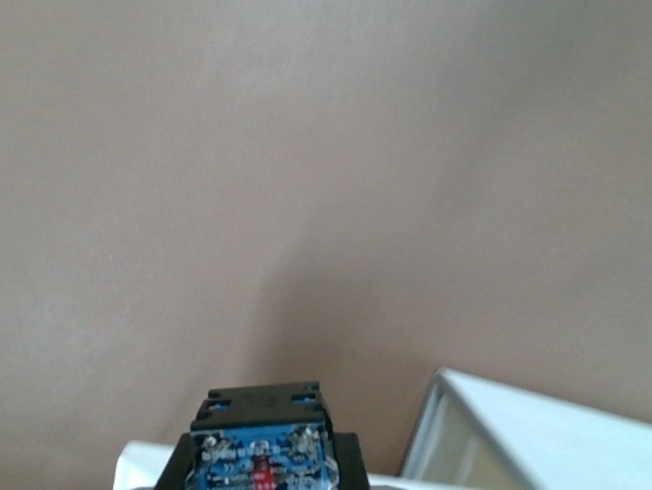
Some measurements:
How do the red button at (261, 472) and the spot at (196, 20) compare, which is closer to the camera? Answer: the red button at (261, 472)
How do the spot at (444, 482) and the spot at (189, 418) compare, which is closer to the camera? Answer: the spot at (444, 482)
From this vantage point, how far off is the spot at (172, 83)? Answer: 384 millimeters
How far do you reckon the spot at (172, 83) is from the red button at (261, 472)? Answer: 325 millimeters
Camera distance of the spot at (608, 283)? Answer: 437 millimeters
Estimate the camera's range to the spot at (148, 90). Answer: 383 millimeters
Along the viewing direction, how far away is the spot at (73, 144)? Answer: 384 millimeters
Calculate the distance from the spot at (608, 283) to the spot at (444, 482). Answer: 209 millimeters
